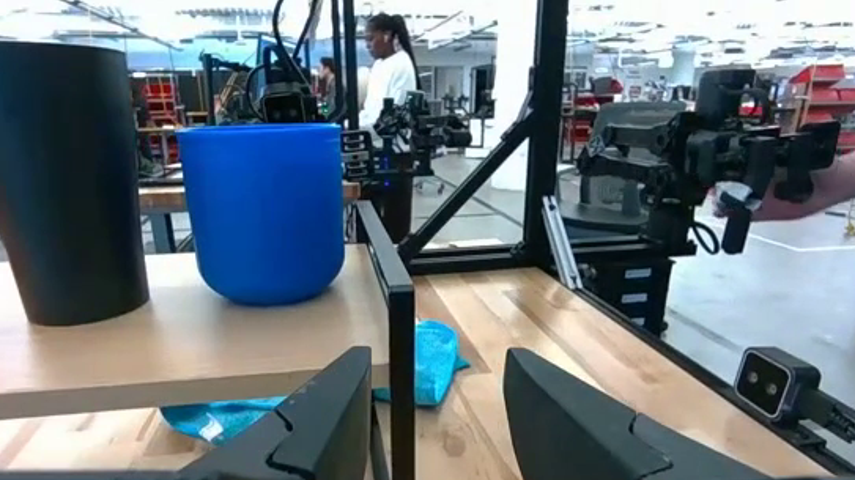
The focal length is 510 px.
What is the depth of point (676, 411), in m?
0.430
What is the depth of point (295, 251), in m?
0.262
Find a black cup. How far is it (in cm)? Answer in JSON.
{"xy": [35, 93], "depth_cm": 21.4}
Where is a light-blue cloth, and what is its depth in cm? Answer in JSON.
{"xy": [213, 420], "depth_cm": 39.9}
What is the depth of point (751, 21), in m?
4.576
